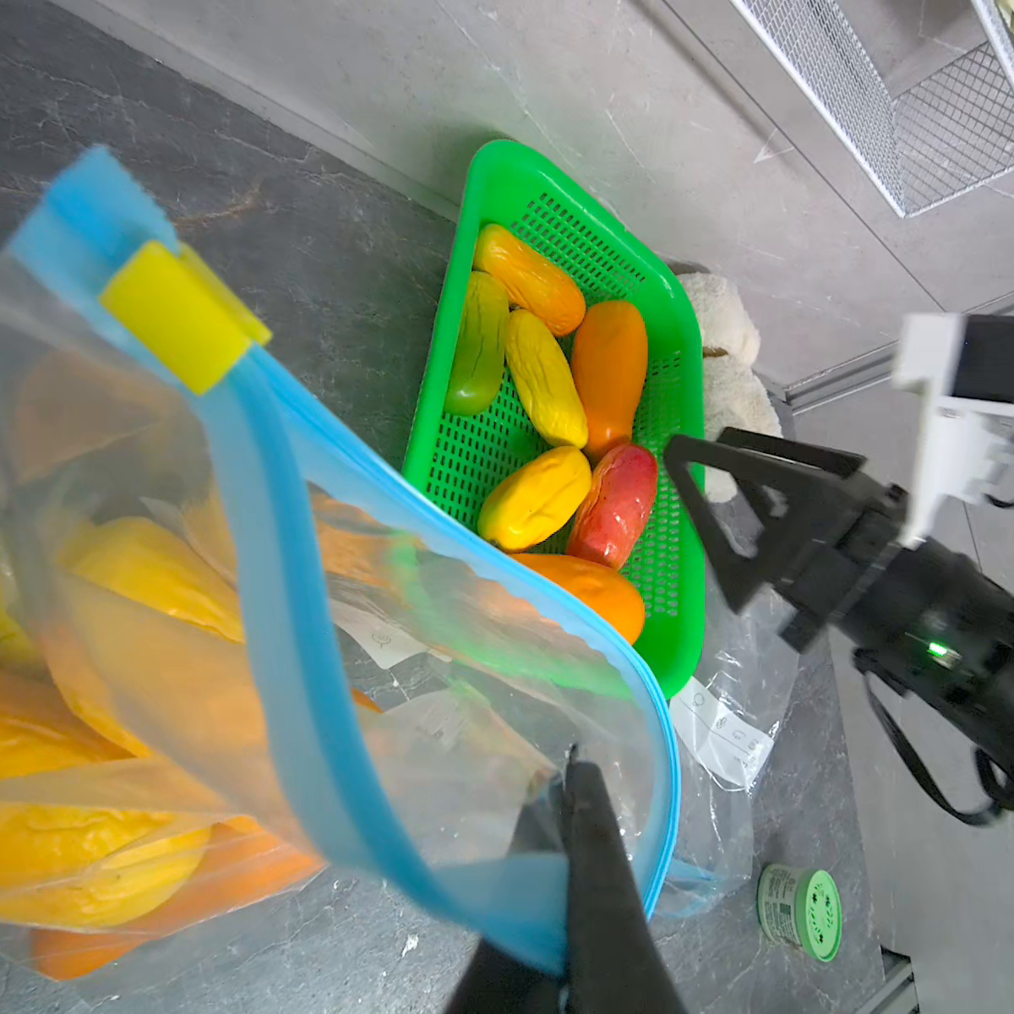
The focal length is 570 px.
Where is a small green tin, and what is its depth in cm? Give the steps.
Pixel: (800, 913)
Edge pixels: (755, 907), (842, 919)
Span in pixels = √((842 - 755)² + (919 - 907)²) = 88 px
Real span ≈ 8.4 cm
Distance = focal length · real span / span in pixels = 570 · 8.4 / 88 = 54.4 cm
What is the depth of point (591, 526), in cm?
46.5
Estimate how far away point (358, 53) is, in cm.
41.0
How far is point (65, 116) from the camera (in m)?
0.33
